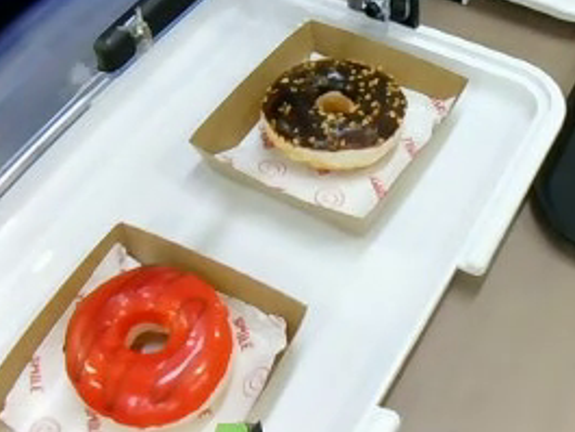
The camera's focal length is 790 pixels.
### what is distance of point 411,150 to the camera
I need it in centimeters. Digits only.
51

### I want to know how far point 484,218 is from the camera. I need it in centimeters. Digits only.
46

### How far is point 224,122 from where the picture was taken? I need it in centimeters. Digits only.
52

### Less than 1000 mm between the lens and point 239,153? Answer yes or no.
Yes.

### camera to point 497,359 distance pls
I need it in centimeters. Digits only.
43

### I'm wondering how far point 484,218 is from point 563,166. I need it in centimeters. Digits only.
9

